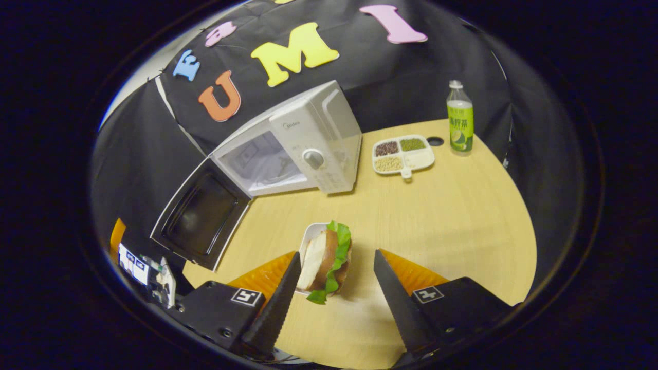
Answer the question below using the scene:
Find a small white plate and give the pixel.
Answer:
[310,237]

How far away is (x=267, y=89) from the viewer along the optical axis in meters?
0.596

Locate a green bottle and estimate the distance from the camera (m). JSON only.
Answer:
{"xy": [460, 123], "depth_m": 0.236}

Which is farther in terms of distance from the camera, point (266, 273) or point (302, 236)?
point (302, 236)

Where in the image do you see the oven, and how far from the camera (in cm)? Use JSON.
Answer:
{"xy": [303, 146], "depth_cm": 28.9}

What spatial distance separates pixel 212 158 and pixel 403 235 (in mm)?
574

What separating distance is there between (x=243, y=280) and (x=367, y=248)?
22.3 centimetres

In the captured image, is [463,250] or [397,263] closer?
[397,263]

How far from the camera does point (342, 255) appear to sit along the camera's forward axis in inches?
6.31

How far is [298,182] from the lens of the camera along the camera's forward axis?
436 millimetres

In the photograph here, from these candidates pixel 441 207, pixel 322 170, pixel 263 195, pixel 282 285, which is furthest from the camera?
pixel 263 195

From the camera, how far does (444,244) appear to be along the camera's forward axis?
204mm

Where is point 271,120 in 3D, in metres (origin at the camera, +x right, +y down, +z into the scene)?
(-0.107, -0.137, 0.254)

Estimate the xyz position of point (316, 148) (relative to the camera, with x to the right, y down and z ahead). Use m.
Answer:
(-0.027, -0.083, 0.288)

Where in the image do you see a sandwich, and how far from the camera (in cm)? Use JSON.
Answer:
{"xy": [326, 259], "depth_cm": 16.0}

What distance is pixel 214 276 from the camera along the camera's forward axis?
35.8 centimetres

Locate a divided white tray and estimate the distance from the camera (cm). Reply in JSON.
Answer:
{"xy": [403, 154], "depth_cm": 38.0}

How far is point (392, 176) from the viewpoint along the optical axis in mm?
368

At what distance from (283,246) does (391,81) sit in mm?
725

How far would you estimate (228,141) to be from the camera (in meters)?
0.351

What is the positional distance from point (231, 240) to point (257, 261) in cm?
19.0

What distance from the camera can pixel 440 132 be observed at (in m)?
0.400
